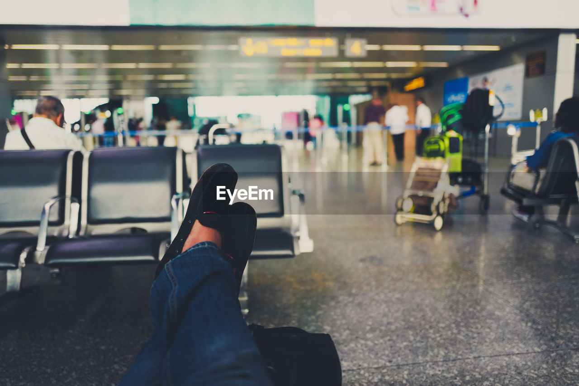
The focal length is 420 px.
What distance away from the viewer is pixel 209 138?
14.5ft

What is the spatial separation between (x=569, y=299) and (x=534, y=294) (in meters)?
0.18

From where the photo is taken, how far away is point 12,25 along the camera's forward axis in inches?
244

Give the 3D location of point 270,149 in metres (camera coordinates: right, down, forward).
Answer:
(-0.14, -0.32, 3.01)

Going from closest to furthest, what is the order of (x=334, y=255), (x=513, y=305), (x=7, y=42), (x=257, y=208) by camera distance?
(x=513, y=305) → (x=257, y=208) → (x=334, y=255) → (x=7, y=42)

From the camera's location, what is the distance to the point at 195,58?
1417 centimetres

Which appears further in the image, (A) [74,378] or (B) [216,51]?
(B) [216,51]

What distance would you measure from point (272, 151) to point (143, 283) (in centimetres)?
129

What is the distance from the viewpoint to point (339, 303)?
2475mm

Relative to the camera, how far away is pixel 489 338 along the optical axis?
6.64 feet

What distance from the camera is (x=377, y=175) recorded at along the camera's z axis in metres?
8.80

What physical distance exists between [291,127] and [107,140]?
1315 cm

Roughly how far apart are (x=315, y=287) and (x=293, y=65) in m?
14.5

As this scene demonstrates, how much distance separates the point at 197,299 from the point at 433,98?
19963mm

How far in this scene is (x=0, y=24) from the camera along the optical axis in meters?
6.20

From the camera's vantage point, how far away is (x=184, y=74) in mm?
17688

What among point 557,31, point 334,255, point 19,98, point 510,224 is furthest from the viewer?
point 19,98

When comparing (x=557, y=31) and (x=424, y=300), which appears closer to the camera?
(x=424, y=300)

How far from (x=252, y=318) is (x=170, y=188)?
3.59ft

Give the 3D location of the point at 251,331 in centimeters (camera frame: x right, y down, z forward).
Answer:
(-11, 41, 125)

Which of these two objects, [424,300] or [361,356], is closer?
[361,356]

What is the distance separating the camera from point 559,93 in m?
10.3

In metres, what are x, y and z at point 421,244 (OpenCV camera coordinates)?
(1.18, 0.46, 3.73)
